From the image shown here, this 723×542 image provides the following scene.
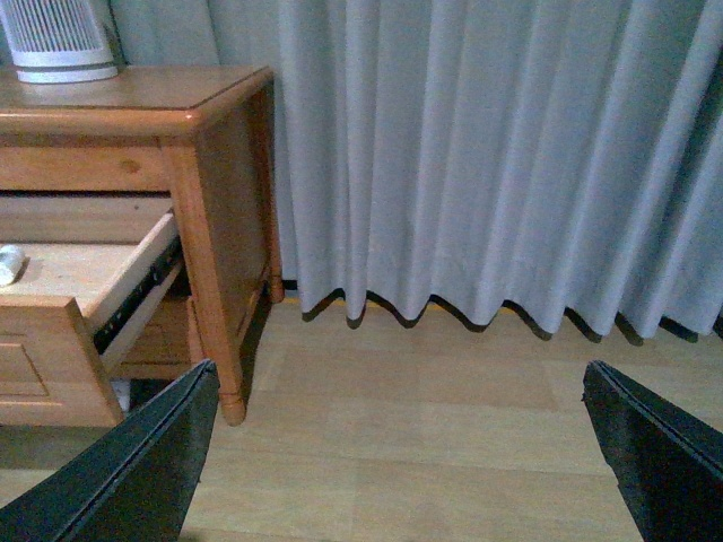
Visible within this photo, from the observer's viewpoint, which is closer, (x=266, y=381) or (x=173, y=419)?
(x=173, y=419)

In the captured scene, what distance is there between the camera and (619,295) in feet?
2.836

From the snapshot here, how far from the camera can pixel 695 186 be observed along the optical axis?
73.4cm

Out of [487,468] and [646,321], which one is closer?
[487,468]

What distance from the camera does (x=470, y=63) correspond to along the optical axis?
0.705 m

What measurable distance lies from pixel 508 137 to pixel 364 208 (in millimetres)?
280

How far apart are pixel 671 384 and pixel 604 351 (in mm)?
127

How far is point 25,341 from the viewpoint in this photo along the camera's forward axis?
339 mm

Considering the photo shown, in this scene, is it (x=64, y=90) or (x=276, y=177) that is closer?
(x=64, y=90)

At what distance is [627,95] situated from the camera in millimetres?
685

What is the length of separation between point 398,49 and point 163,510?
2.506 feet

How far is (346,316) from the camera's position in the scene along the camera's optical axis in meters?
1.020

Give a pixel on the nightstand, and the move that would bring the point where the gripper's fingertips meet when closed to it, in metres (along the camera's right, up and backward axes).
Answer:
(216, 171), offset (-0.186, 0.152, -0.450)

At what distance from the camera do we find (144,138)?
479 millimetres

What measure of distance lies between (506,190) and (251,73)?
0.461 m

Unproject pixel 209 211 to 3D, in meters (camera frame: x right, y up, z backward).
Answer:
(-0.179, 0.076, -0.528)

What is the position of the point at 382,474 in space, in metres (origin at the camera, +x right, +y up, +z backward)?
(0.031, -0.300, -0.678)

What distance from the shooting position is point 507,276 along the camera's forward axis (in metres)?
0.906
